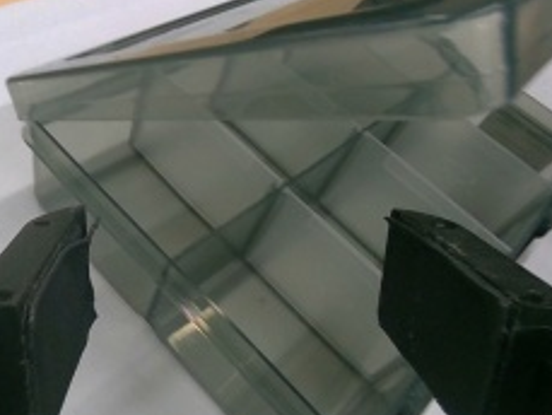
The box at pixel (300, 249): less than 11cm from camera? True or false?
False.
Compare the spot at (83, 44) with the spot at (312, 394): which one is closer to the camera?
The spot at (312, 394), I think.
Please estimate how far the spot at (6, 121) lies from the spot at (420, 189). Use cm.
About 16cm.
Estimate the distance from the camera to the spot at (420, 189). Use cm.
I'd estimate 20cm.
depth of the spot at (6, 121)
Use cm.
It's about 19cm away.
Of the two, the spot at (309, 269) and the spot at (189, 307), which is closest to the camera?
The spot at (189, 307) is closest.
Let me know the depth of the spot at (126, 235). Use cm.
Depth: 14cm.
